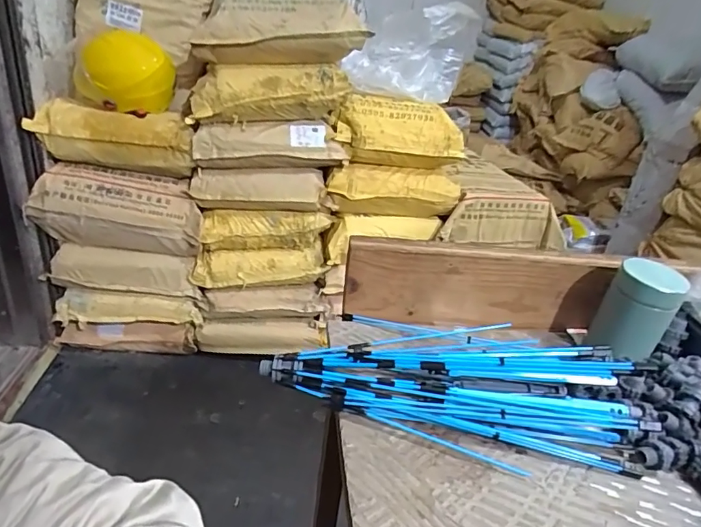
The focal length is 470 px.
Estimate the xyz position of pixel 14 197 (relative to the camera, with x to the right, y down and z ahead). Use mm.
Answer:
(-914, -180, 1274)

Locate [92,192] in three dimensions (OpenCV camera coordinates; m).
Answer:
(-0.718, -0.197, 1.305)

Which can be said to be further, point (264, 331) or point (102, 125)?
point (264, 331)

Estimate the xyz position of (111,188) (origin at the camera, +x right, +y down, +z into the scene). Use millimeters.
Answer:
(-673, -210, 1315)

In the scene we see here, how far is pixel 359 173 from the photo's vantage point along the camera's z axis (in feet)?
4.63

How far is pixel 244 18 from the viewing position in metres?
1.17

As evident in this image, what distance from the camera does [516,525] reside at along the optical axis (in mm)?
329

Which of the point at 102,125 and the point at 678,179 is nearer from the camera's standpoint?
the point at 102,125

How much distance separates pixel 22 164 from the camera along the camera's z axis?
1.24 metres

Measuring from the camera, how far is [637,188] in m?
2.12

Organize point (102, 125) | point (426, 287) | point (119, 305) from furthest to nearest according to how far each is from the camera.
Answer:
point (119, 305) → point (102, 125) → point (426, 287)

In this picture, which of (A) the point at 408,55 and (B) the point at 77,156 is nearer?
(B) the point at 77,156

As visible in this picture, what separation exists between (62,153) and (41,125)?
8.1 centimetres

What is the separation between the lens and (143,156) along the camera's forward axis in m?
1.29

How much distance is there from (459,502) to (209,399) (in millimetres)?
1197

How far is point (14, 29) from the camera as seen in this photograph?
1.12 metres

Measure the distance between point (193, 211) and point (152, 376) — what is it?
0.53 m

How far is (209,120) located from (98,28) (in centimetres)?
43.0

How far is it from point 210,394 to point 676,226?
186.8 centimetres

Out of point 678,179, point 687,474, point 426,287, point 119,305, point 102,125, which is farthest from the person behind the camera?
point 678,179

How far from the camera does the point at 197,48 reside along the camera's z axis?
3.999ft

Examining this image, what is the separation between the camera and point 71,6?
1.37m

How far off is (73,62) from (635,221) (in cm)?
236.7
